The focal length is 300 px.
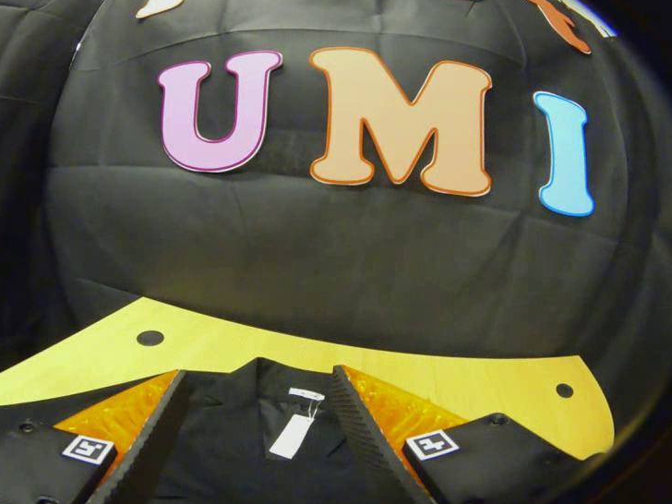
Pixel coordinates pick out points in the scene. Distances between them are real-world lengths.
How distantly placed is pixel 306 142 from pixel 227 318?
1.533 ft

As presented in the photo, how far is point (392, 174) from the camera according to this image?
0.55m

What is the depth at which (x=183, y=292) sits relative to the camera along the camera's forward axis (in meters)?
0.64

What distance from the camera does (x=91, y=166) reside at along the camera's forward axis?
1.881 feet

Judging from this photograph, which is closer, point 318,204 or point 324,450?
point 324,450

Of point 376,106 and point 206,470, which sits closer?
point 206,470

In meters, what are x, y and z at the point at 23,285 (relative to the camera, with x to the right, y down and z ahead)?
(-0.955, 0.105, 0.562)

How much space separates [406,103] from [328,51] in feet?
0.63

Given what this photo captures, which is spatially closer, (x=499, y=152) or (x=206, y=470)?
(x=206, y=470)

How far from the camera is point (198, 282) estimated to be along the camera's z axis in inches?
24.78

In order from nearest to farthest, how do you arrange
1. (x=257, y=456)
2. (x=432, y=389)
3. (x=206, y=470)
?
(x=206, y=470), (x=257, y=456), (x=432, y=389)

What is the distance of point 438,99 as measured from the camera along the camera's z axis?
1.619 ft

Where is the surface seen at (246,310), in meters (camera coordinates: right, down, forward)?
(-0.195, 0.146, 0.641)

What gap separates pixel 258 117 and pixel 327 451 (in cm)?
63.9

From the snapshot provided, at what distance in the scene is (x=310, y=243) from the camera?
59.2cm

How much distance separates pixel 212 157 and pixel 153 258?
0.31m

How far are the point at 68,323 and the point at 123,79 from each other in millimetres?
936

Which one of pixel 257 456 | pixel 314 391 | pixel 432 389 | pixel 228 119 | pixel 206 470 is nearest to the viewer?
pixel 206 470

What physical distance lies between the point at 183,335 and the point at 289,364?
220 millimetres

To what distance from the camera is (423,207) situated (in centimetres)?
55.5

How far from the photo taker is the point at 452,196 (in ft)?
1.79

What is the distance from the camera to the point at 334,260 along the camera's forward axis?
1.953 feet

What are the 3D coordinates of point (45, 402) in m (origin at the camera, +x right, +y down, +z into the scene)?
(-0.382, 0.240, 0.219)
